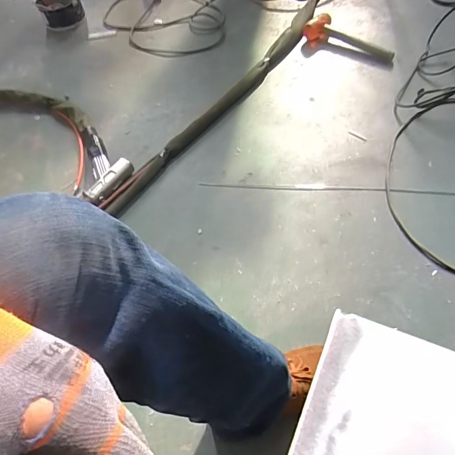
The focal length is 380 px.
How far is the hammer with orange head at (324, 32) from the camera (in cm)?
117.5
